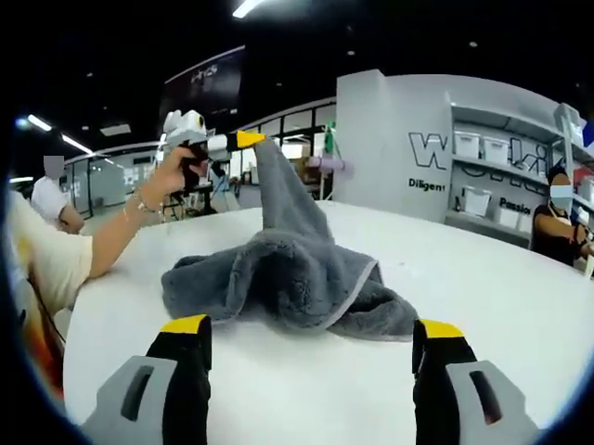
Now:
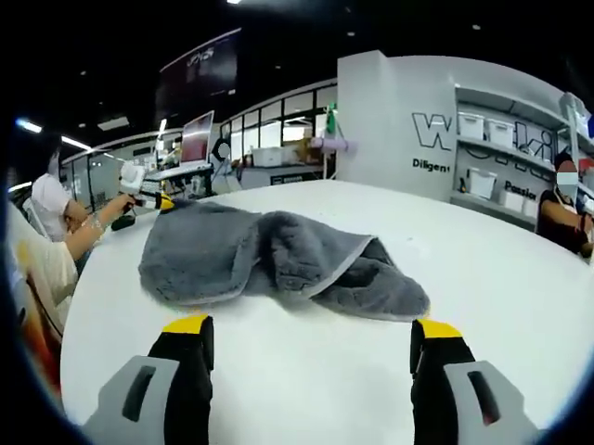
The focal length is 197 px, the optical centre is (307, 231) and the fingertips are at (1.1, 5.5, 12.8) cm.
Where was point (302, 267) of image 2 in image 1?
[303, 291]
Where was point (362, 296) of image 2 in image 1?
[363, 321]
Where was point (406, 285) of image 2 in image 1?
[403, 309]
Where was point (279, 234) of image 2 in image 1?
[279, 255]
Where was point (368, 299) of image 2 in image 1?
[368, 325]
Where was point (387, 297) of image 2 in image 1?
[385, 323]
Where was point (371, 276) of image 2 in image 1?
[372, 300]
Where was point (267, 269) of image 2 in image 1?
[268, 289]
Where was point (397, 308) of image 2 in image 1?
[395, 331]
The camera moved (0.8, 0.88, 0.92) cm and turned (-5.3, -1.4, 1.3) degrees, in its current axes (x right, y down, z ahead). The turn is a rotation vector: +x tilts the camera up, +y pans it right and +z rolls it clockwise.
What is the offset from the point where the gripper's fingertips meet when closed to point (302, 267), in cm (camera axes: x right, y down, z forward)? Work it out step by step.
Match in image 1: (303, 291)
Lens distortion: small
With the camera's turn undone = (303, 291) rotated by (5.3, 1.4, -1.3) degrees = (309, 272)
Shift in x = 309 - 302 = 7 px, too small to triangulate
Depth by eye ~ 19.6 cm
Right of the camera ~ -0.4 cm
Down from the camera ~ 3.7 cm
From the fingertips = (right, down, depth) - fingertips = (-0.4, 3.7, 19.6) - (1.1, 5.5, 12.8) = (-1.5, -1.8, 6.8) cm
Between the fingers? no
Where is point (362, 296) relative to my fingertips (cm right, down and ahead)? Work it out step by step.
Match in image 1: (363, 321)
Lens distortion: small
With the camera's turn undone = (363, 321) rotated by (5.3, 1.4, -1.3) degrees = (368, 299)
Shift in x = 368 - 362 = 6 px, too small to triangulate
Depth by eye ~ 18.1 cm
Right of the camera ~ 5.4 cm
Down from the camera ~ 6.4 cm
From the fingertips = (right, down, depth) - fingertips = (5.4, 6.4, 18.1) - (1.1, 5.5, 12.8) = (4.3, 0.9, 5.3) cm
Between the fingers? no
